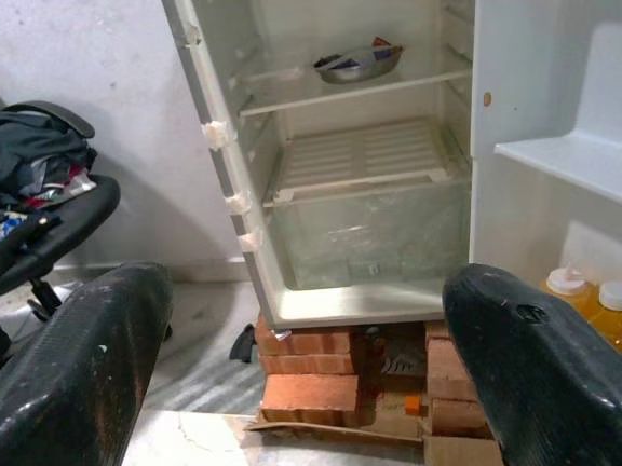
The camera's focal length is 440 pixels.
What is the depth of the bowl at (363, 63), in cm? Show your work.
True span ≈ 13.8 cm
Edge pixels: (320, 75), (401, 53)
Span in pixels = √((401 − 320)² + (75 − 53)²) = 84 px
Distance from the camera = focal length × true span ÷ span in pixels = 440 × 13.8 ÷ 84 = 72.3 cm
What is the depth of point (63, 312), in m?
0.07
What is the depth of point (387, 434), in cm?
88.2
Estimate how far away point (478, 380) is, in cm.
8.5
